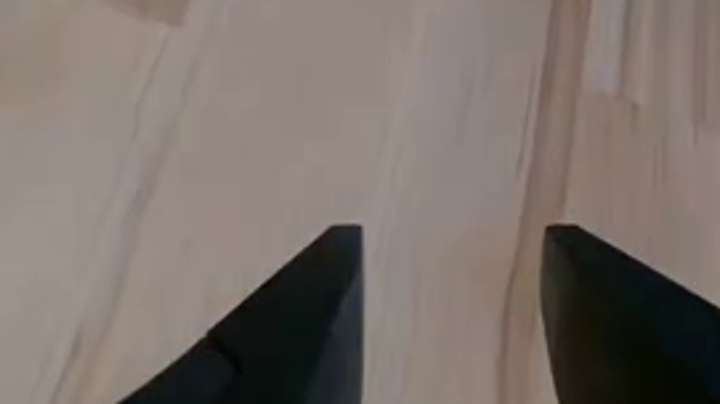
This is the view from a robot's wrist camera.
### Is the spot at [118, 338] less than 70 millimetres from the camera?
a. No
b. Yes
a.

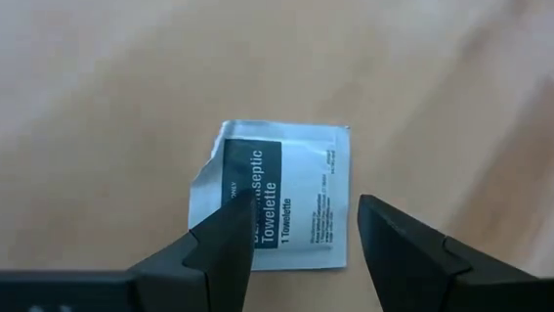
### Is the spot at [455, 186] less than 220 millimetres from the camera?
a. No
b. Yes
b.

